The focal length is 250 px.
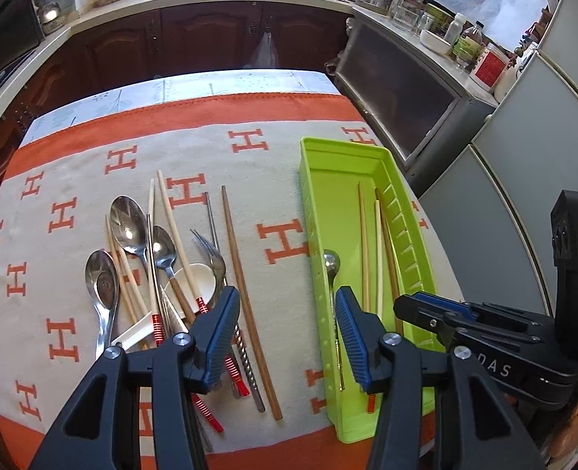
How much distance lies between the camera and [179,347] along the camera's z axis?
0.073 m

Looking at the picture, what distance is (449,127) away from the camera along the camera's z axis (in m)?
0.515

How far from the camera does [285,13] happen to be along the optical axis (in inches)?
25.17

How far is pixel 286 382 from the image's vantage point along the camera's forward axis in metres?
0.191

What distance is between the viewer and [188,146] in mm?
286

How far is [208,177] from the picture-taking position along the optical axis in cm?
27.1

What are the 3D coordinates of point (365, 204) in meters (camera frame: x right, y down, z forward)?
(0.095, -0.037, 0.294)

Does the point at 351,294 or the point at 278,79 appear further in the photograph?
the point at 278,79

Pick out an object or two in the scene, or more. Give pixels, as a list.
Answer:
- counter (74, 165)

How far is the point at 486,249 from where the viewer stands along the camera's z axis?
485mm

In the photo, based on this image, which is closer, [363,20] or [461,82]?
[461,82]

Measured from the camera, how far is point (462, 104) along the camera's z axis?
444 mm

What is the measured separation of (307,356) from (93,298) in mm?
214

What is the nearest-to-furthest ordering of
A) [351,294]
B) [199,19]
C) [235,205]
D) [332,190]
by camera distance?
[351,294] → [235,205] → [332,190] → [199,19]

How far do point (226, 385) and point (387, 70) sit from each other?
916mm

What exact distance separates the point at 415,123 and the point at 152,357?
0.797 m

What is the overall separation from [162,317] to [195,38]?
3.031ft

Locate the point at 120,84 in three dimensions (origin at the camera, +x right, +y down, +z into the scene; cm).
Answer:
(-65.5, -57.2, 65.3)
